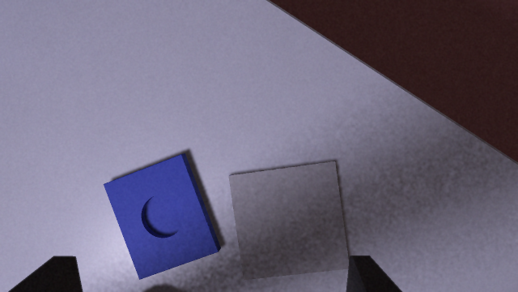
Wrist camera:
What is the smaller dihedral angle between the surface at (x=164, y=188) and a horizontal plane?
Roughly 0 degrees.
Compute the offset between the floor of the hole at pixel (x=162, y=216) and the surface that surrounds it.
Roughly 0.7 cm.
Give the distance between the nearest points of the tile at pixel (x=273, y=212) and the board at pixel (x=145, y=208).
Roughly 1.7 cm.
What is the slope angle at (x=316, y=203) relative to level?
Roughly 0 degrees.
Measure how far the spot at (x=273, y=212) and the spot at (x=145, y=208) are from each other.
Roughly 11.4 cm.
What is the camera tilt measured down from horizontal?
Roughly 84 degrees.
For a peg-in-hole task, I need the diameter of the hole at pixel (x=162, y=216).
Roughly 3.7 cm.
